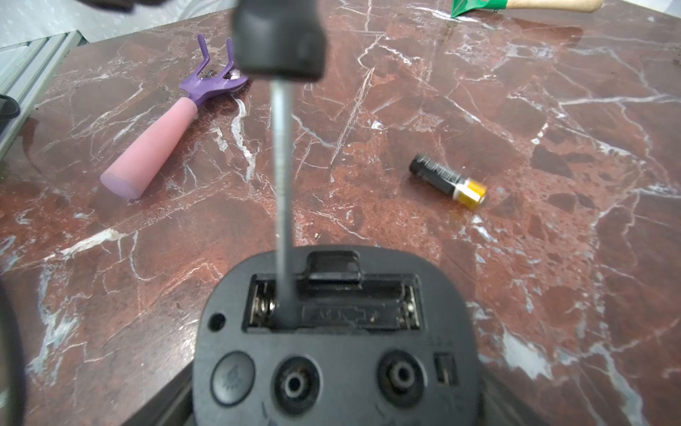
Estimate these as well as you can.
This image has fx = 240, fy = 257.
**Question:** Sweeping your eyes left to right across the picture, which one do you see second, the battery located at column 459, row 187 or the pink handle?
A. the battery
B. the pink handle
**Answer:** A

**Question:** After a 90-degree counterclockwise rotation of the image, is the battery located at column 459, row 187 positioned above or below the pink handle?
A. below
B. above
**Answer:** B

